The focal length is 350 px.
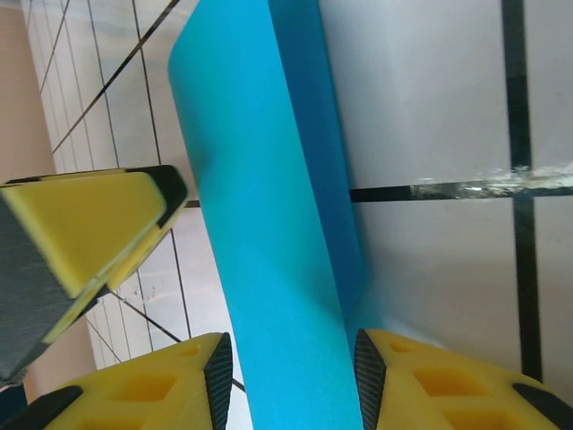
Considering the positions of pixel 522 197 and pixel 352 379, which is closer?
pixel 522 197

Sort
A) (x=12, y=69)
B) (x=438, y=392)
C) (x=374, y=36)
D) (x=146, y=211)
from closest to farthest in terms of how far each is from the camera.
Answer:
(x=438, y=392) → (x=374, y=36) → (x=146, y=211) → (x=12, y=69)

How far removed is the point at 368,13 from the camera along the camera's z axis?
0.302 ft

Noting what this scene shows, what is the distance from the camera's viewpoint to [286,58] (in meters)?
0.093

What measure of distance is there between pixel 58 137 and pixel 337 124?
1.861ft

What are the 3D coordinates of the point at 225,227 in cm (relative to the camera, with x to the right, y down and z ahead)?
(-2.4, 0.3, 14.1)

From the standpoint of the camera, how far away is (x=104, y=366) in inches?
23.18

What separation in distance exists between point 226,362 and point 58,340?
28.12 inches

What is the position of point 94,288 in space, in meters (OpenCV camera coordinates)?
(-0.061, 0.022, 0.111)

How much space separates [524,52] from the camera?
0.222 feet

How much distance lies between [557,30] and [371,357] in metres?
0.073

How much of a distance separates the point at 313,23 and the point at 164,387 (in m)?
0.100

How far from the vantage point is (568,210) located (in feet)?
0.219

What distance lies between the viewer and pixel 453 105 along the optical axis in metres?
0.080

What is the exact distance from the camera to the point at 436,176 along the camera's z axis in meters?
0.086

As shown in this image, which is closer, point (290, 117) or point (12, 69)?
point (290, 117)

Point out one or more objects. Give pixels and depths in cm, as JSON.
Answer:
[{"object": "paper", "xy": [260, 206], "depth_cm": 11.7}]

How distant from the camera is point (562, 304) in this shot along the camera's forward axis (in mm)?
70
